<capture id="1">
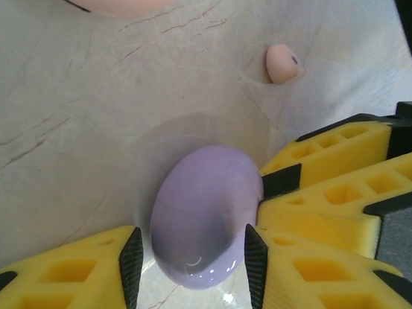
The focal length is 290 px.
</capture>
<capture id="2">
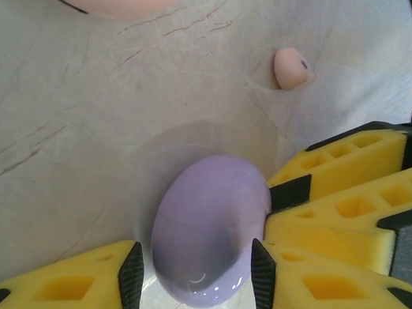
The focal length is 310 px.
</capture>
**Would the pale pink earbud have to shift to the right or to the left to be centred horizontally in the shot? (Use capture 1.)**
Left.

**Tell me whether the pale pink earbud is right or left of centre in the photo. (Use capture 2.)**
Right.

